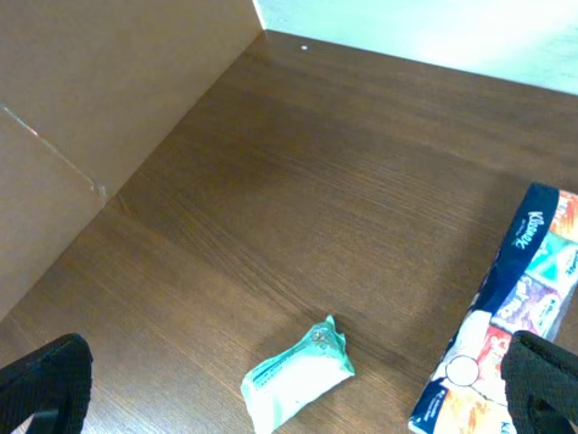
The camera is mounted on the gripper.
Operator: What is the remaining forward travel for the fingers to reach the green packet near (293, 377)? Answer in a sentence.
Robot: To be level with the green packet near (293, 377), the gripper must still advance 20 cm.
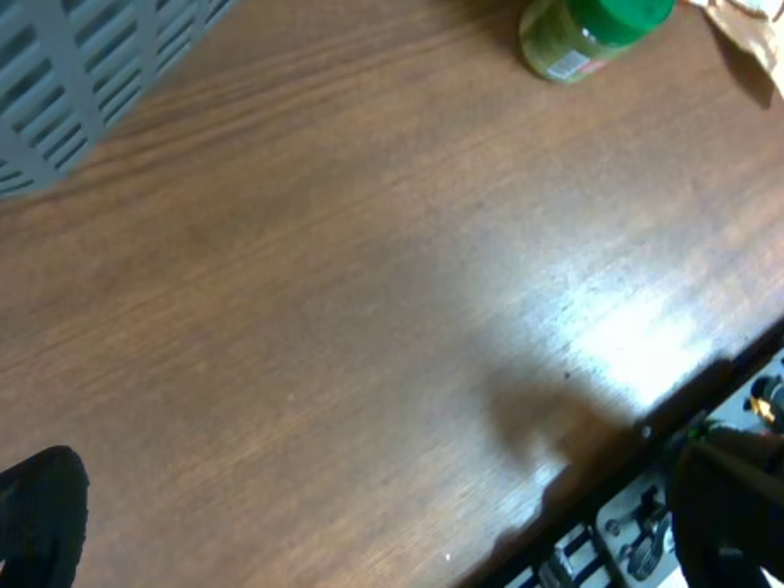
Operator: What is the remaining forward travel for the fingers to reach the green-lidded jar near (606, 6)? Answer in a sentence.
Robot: To be level with the green-lidded jar near (606, 6), the gripper must still advance 30 cm.
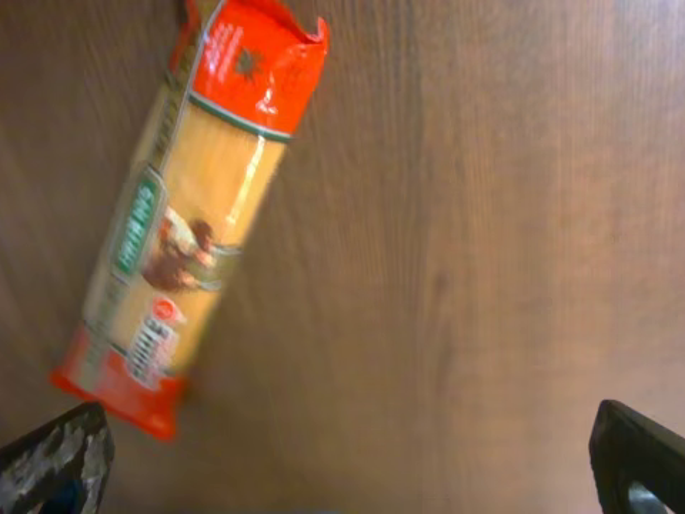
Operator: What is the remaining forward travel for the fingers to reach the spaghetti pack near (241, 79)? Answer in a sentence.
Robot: To be level with the spaghetti pack near (241, 79), the gripper must still advance 18 cm.
